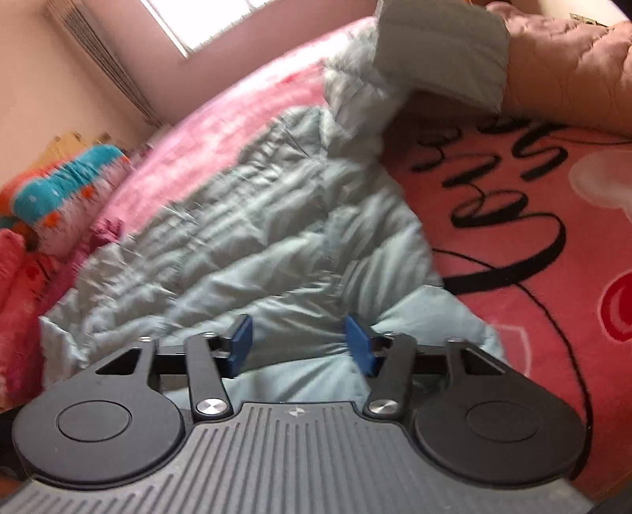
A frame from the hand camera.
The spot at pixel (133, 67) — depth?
1.7 m.
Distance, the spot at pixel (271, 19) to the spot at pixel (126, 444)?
2.4 m.
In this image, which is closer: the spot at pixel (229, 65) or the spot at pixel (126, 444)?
The spot at pixel (126, 444).
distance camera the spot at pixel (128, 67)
1.7 m.
